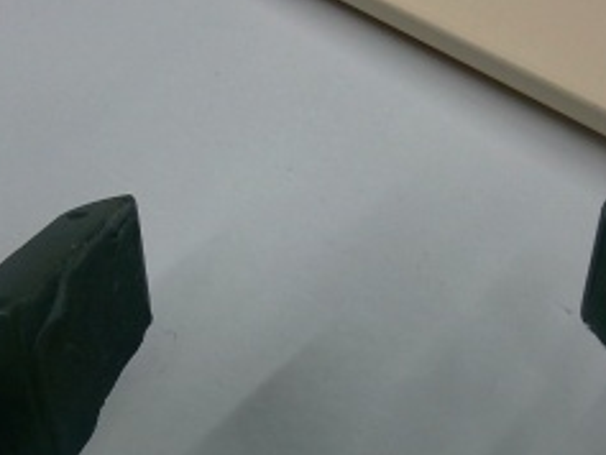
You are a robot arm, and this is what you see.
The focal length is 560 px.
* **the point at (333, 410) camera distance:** 12 centimeters
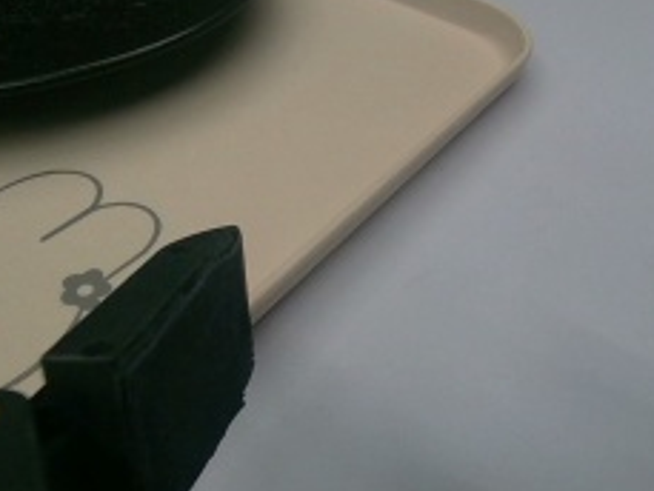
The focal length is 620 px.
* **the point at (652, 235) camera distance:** 18 centimeters
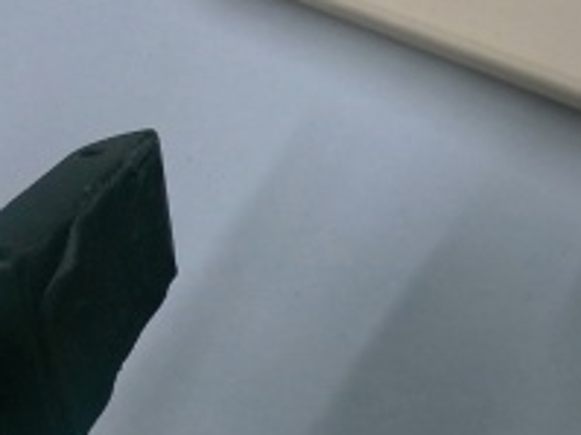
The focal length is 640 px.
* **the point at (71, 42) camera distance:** 21 centimeters
